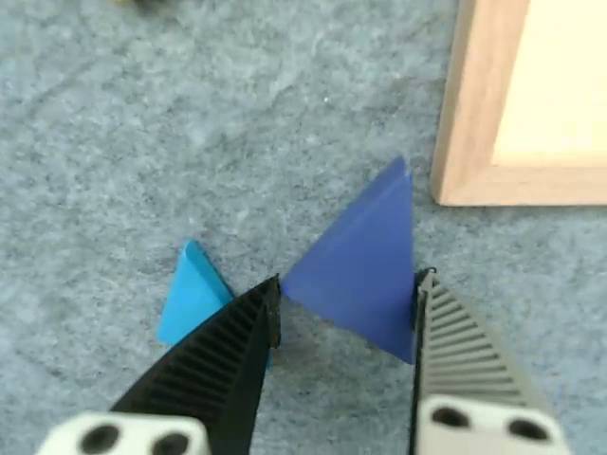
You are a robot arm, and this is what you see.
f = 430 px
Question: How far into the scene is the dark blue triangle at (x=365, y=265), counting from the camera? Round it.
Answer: 0.11 metres

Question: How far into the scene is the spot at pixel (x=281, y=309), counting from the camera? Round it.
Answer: 0.13 metres

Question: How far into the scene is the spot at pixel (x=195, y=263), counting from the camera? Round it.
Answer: 0.11 metres

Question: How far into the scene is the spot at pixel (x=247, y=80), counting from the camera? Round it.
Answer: 0.09 metres

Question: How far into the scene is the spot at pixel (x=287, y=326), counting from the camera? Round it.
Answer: 0.13 metres

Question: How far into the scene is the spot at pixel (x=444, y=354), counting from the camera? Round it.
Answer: 0.09 metres

